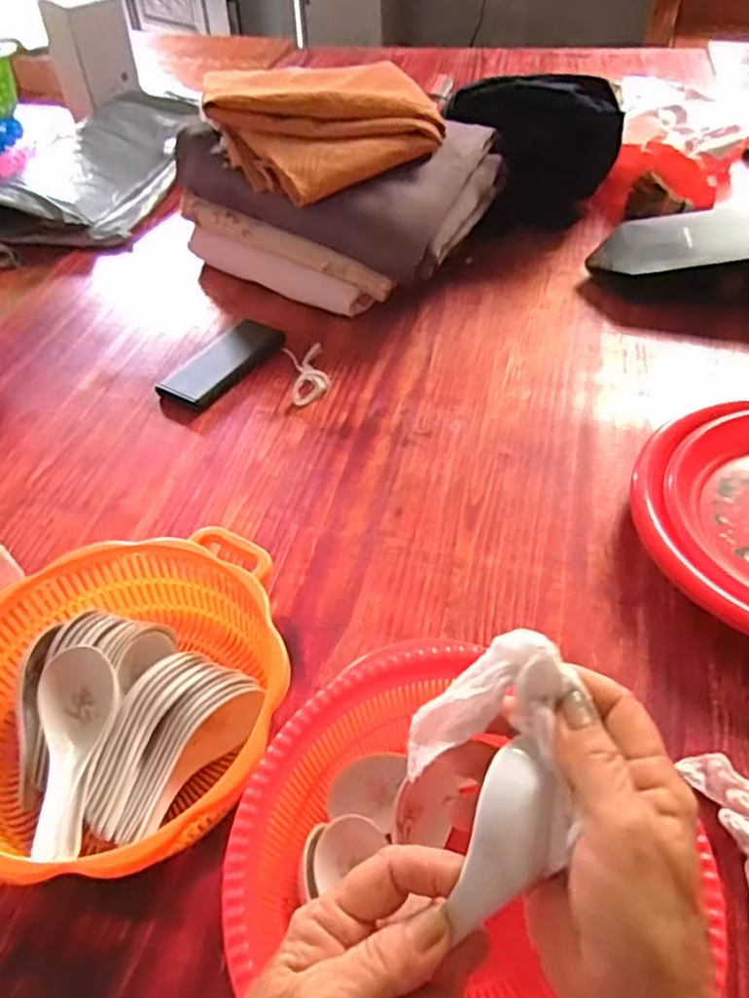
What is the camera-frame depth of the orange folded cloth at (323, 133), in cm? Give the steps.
Edges: (222, 138), (445, 124)
Actual size across the line of sight: about 25.9 cm
Size in the image = sqrt((445 - 222)^2 + (138 - 124)^2) = 223 px
Focal length: about 700 px
Distance from the camera = focal length * actual size / size in the image = 700 * 25.9 / 223 = 81.3 cm
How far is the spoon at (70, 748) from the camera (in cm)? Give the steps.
Edges: (80, 646), (70, 861)
Actual size across the line of sight: about 13.0 cm
Size in the image = sqrt((80 - 70)^2 + (861 - 646)^2) = 215 px
Distance from the camera = focal length * actual size / size in the image = 700 * 13.0 / 215 = 42.3 cm
